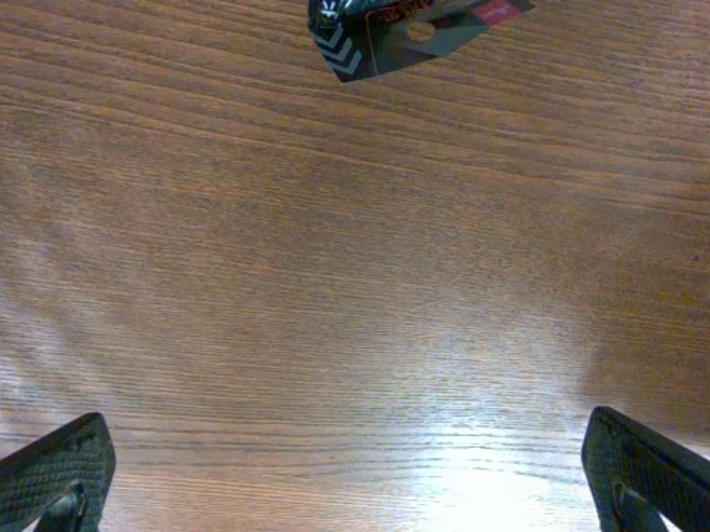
distance camera the spot at (656, 308)

Close to 24.4 centimetres.

how far away is the spot at (15, 198) from the camera in this shot

I'd say 20.2 centimetres.

camera to the spot at (113, 31) distance pls

Close to 18.5 centimetres.

Which has the lower depth value, the spot at (268, 95) or the spot at (357, 350)?

It's the spot at (268, 95).

